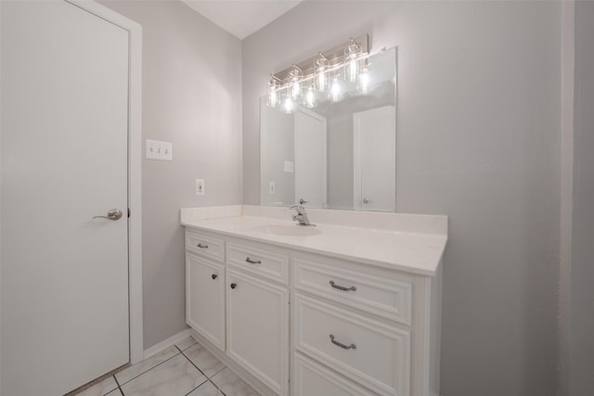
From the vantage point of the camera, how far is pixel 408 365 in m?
0.73

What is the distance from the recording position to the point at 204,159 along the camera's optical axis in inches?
69.4

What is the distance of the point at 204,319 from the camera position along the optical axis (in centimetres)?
148

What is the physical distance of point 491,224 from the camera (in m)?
1.03

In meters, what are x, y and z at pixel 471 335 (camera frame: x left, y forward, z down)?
(-0.82, 1.07, 0.64)

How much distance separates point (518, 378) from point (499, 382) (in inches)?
2.9

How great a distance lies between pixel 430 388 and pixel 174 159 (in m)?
1.79

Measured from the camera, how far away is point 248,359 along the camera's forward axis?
1.21 metres

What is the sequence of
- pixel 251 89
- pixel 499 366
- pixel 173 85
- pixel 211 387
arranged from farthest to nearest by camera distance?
pixel 251 89
pixel 173 85
pixel 211 387
pixel 499 366

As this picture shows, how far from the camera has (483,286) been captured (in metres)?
1.05

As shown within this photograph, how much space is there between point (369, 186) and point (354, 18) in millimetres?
1029

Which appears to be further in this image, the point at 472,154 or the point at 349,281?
the point at 472,154

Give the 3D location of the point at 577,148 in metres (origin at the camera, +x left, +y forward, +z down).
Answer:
(-0.96, 0.79, -0.17)

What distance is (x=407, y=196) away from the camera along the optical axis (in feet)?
4.05

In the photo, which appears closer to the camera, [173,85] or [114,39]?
[114,39]

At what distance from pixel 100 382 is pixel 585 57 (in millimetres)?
2591

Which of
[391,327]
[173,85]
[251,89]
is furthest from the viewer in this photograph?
[251,89]

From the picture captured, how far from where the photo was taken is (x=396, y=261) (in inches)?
29.3

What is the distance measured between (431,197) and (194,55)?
73.3 inches

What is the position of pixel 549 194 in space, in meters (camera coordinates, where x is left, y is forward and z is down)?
(-1.01, 0.92, -0.01)

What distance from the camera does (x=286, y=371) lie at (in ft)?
3.41

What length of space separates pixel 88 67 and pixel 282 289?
1527mm

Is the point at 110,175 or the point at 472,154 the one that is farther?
the point at 110,175
